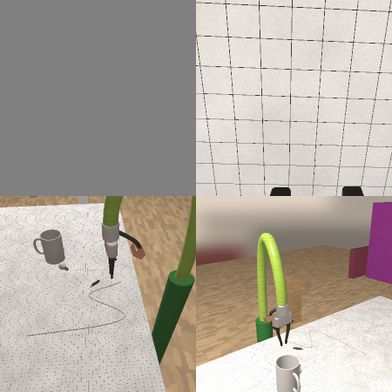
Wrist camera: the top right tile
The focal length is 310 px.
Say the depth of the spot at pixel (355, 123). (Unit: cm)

That's 10.9 cm.

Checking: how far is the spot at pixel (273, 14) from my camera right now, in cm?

That's 9.5 cm.

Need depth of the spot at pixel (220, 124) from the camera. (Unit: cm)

That's 11.1 cm.

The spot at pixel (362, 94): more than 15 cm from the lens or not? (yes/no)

no

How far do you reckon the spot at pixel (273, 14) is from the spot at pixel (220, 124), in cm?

approx 4.2 cm

